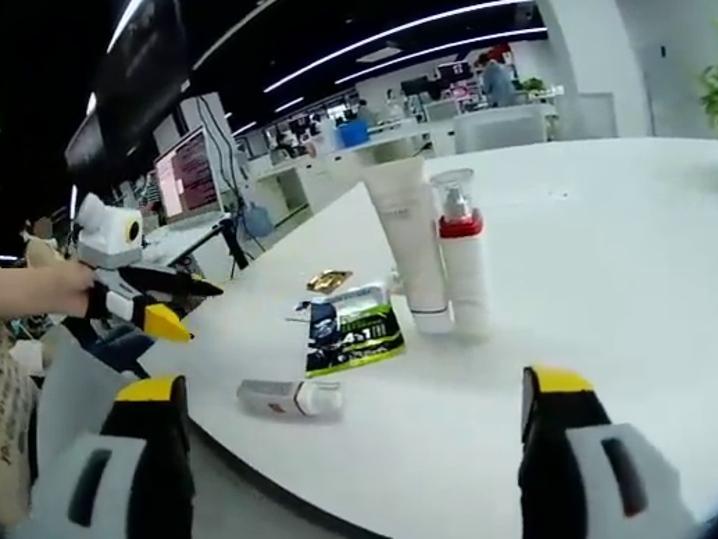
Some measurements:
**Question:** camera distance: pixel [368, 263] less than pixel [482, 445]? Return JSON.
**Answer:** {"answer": false}

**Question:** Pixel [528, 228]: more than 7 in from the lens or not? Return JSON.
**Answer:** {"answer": true}

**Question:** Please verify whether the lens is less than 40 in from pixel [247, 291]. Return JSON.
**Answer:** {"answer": true}

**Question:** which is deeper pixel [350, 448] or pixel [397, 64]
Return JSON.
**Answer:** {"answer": "pixel [397, 64]"}

